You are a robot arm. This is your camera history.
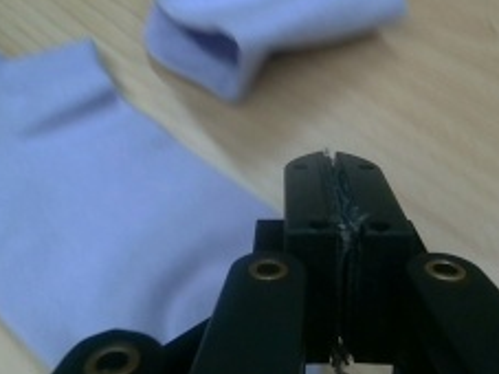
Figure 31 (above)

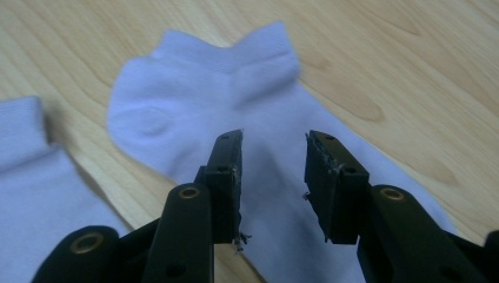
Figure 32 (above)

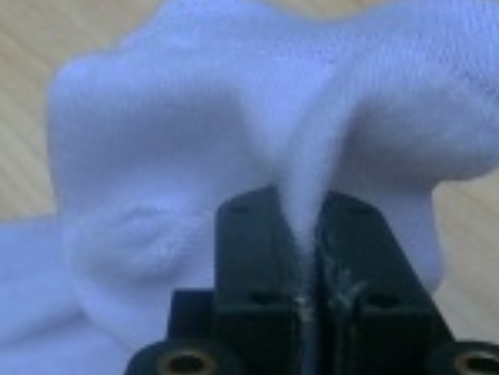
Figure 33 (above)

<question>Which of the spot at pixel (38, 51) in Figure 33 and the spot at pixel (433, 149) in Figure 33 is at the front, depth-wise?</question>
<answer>The spot at pixel (433, 149) in Figure 33</answer>
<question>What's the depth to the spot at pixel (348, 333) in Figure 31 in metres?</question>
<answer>0.081m</answer>
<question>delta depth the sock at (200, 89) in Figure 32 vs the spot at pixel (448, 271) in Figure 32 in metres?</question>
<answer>0.088m</answer>
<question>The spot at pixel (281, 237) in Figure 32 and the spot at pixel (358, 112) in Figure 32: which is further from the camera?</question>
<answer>The spot at pixel (358, 112) in Figure 32</answer>
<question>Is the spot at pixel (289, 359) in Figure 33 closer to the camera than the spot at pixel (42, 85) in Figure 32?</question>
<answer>Yes</answer>
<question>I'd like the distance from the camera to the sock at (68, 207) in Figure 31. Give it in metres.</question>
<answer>0.172m</answer>
